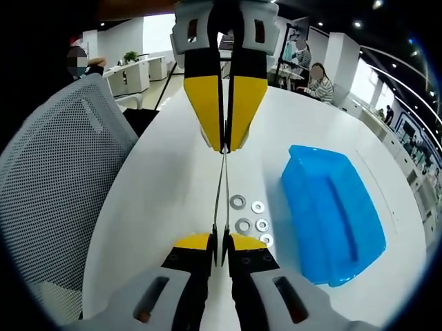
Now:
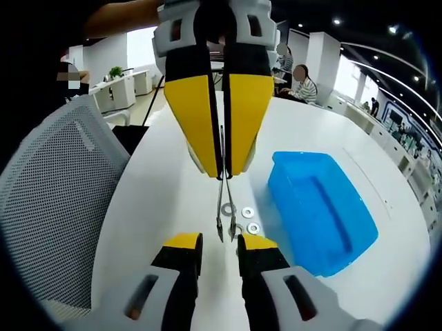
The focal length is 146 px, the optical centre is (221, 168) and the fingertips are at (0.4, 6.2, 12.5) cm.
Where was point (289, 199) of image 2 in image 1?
[303, 197]
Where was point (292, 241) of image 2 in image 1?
[300, 244]
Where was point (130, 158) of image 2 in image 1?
[138, 139]
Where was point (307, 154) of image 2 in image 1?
[324, 152]
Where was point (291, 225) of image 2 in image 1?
[301, 226]
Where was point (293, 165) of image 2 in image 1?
[309, 161]
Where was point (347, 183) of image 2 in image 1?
[360, 187]
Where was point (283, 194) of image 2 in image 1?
[296, 191]
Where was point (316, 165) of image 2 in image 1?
[332, 164]
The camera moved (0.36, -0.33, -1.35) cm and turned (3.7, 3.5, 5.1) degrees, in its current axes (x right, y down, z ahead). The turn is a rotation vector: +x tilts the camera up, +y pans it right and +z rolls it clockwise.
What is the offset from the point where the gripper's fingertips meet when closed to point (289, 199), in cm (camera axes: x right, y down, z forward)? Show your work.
Same point in image 1: (303, 197)
Lens distortion: too large to triangulate
Depth ≈ 15.3 cm
Right of the camera ≈ 7.7 cm
Down from the camera ≈ 3.6 cm
From the fingertips = (right, down, depth) − fingertips = (7.7, 3.6, 15.3) − (0.4, 6.2, 12.5) = (7.3, -2.6, 2.8) cm
Would the fingertips close on that exact spot? no
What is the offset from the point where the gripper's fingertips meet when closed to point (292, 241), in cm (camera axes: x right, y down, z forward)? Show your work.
Same point in image 1: (300, 244)
Lens distortion: too large to triangulate
Depth ≈ 13.8 cm
Right of the camera ≈ 8.1 cm
Down from the camera ≈ 8.4 cm
From the fingertips = (right, down, depth) − fingertips = (8.1, 8.4, 13.8) − (0.4, 6.2, 12.5) = (7.7, 2.2, 1.3) cm
Would the fingertips close on that exact spot? no
